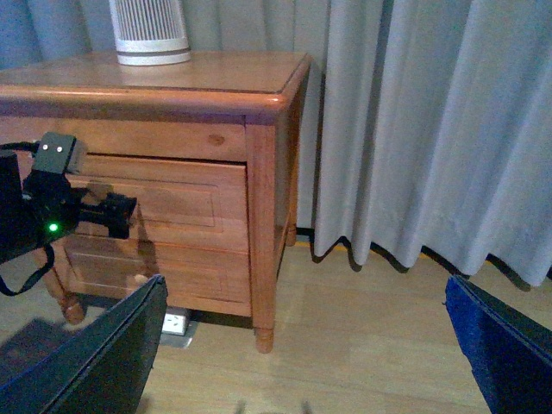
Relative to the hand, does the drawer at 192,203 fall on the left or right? left
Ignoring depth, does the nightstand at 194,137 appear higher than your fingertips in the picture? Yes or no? Yes.
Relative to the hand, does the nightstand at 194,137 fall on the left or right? left
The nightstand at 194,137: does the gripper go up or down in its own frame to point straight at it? down
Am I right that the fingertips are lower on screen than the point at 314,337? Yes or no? No.
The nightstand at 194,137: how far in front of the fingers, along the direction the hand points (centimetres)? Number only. 35.1
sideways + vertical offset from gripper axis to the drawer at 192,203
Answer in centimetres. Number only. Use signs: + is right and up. (-13.0, -17.0)
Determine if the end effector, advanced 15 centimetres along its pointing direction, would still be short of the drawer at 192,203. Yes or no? Yes.
